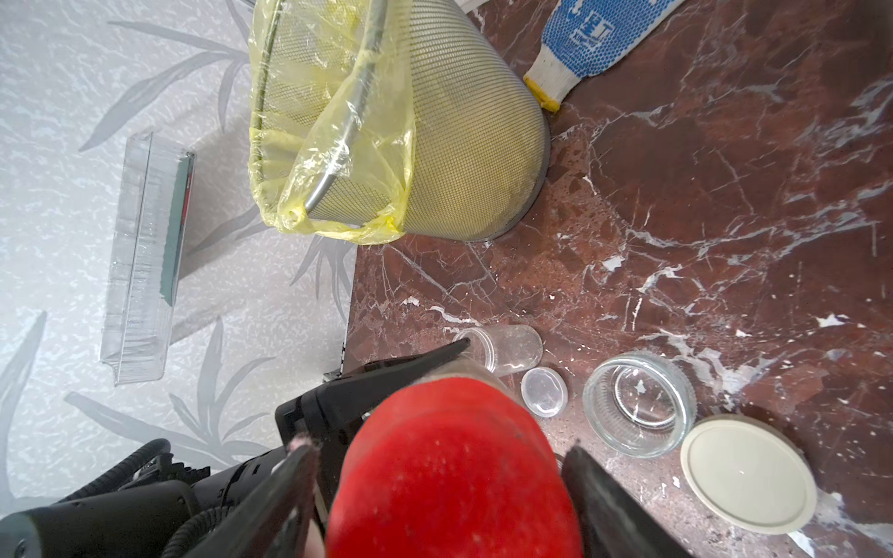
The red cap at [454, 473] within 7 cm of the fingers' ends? yes
